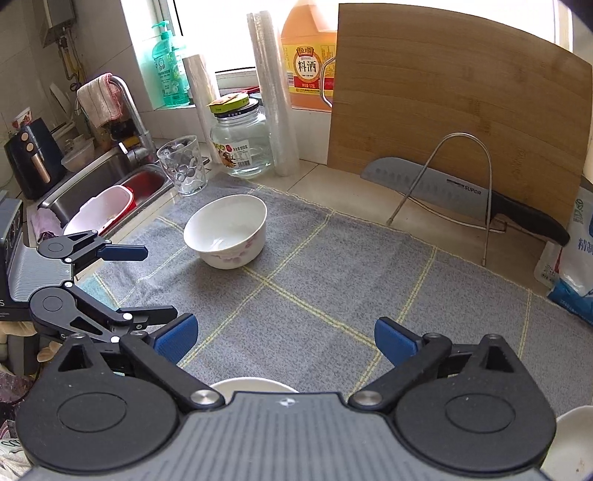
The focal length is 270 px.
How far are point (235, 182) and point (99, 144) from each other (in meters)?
0.867

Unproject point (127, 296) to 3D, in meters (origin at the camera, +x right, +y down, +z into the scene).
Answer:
(-0.223, 0.061, 0.337)

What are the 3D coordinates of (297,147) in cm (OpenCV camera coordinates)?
(1.9, -18.7, 46.4)

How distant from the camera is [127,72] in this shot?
2.161 feet

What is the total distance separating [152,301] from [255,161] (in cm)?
30.4

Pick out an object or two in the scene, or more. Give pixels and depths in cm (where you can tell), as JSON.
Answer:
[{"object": "white bowl", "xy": [226, 231], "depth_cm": 38.1}, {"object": "grey checked cloth", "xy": [315, 281], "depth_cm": 31.5}, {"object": "wire rack", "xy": [486, 185]}, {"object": "sink", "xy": [109, 181]}]

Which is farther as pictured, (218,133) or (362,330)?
(218,133)

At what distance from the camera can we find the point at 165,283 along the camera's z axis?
0.339 metres

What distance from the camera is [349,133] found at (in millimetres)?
343

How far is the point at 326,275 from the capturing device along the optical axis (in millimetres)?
317

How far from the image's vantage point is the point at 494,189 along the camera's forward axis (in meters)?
0.257

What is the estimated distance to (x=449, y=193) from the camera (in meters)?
0.291

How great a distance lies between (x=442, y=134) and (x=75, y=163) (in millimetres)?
1167

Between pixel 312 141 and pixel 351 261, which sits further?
pixel 312 141

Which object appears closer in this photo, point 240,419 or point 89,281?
point 240,419

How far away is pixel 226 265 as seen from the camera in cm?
32.1

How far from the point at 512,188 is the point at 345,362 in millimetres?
283

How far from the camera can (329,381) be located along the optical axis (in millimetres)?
233
